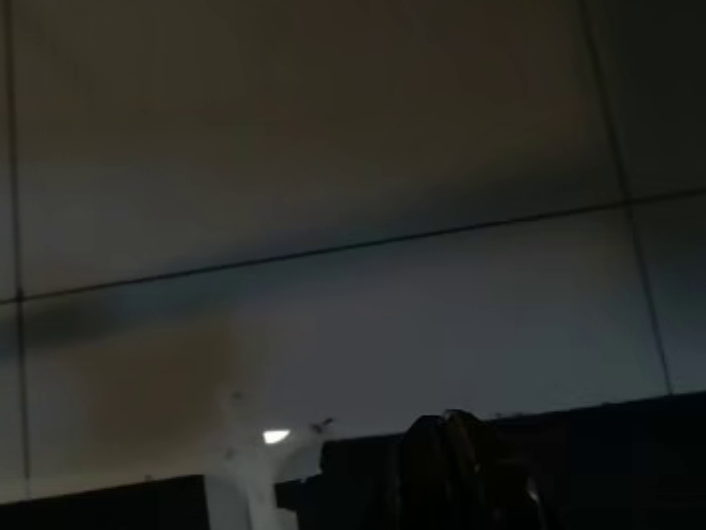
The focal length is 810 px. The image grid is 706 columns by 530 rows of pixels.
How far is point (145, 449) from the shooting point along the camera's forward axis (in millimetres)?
575

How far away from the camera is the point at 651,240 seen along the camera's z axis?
1.996ft

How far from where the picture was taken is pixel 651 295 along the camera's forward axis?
594mm

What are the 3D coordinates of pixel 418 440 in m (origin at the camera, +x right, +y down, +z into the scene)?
(0.008, 0.022, 0.101)

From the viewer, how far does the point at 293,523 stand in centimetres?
55.0

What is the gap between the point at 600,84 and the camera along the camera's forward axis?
65.7cm

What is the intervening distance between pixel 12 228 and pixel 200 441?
245 millimetres

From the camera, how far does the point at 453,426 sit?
100 mm

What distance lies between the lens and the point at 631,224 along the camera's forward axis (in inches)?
24.18

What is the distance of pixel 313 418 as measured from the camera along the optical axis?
57.2 centimetres

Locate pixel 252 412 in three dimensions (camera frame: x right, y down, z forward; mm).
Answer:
(-72, 106, 577)

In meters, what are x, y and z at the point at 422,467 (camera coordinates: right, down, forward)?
(0.008, 0.024, 0.093)

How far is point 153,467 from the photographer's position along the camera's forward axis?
0.57 meters
